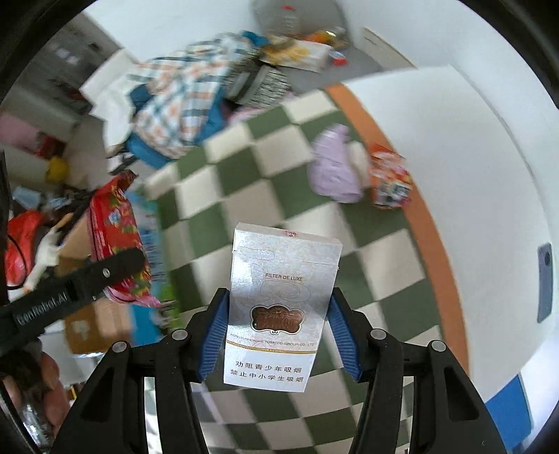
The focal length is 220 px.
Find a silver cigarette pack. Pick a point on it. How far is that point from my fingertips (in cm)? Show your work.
Where the fingertips would meet: at (279, 296), depth: about 12.9 cm
Silver cigarette pack: at (283, 300), depth: about 10.2 cm
Forward = object depth - fingertip depth = 10.2 - 12.9 = -2.7 cm
Right of the fingertips: about 0.2 cm
Down from the fingertips: about -0.6 cm
Total distance = sqrt(forward^2 + right^2 + down^2) = sqrt((-2.7)^2 + 0.2^2 + (-0.6)^2) = 2.8 cm
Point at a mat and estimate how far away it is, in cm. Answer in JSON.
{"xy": [252, 185], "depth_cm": 28.6}
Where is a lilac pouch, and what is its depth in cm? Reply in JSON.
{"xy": [332, 171], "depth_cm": 23.7}
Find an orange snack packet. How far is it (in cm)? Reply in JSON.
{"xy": [390, 176], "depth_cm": 20.3}
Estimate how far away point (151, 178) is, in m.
0.35
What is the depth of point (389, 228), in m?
0.23
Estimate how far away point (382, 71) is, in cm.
56.0
